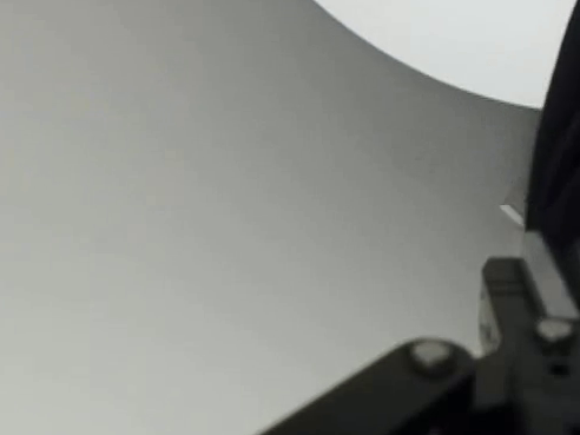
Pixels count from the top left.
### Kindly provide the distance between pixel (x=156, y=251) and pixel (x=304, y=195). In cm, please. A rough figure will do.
~22 cm

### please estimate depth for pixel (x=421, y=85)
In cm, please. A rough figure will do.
~133 cm

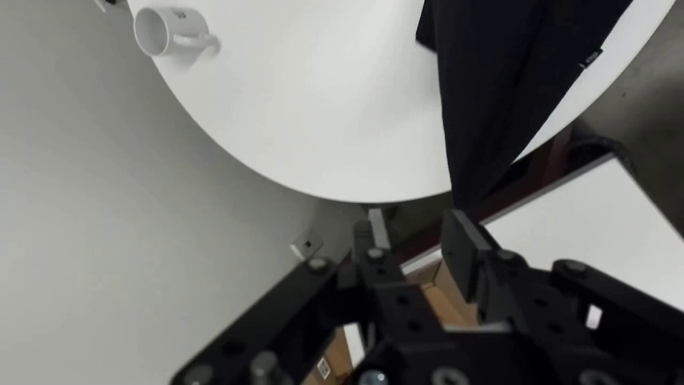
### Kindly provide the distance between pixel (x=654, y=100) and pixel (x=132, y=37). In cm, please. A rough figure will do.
~148 cm

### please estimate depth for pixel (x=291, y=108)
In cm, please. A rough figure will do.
~70 cm

